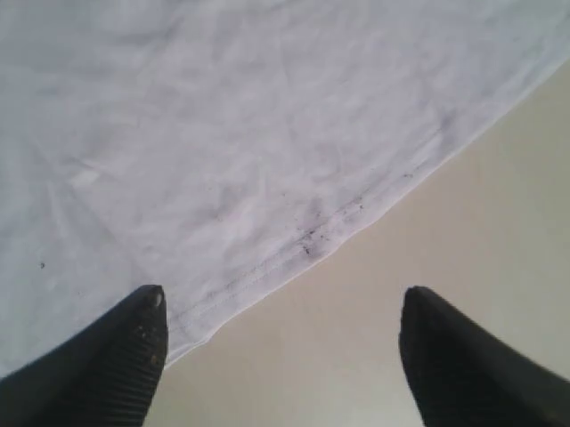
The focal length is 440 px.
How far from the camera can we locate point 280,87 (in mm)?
285

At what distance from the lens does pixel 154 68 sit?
0.886 ft

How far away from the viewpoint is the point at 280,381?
0.971 ft

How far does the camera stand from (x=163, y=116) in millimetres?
273

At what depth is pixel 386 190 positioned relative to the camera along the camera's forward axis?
30.2 cm

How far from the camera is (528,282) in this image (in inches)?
13.03

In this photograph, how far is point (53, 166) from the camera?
0.861 ft

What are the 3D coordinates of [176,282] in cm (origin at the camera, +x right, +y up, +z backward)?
(-6.8, -5.5, -27.9)

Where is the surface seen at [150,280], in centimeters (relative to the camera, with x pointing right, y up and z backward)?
(-8.3, -5.3, -27.6)

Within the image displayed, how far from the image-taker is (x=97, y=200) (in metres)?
0.27

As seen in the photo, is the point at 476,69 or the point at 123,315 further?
the point at 476,69

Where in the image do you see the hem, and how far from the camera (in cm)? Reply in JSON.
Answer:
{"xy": [312, 235], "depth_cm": 29.3}

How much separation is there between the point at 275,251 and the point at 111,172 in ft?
0.37

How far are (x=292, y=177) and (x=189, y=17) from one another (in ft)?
0.39

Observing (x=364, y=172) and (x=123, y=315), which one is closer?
(x=123, y=315)

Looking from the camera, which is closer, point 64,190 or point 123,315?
point 123,315

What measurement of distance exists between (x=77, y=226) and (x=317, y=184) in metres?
0.15

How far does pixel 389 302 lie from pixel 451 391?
0.733 feet
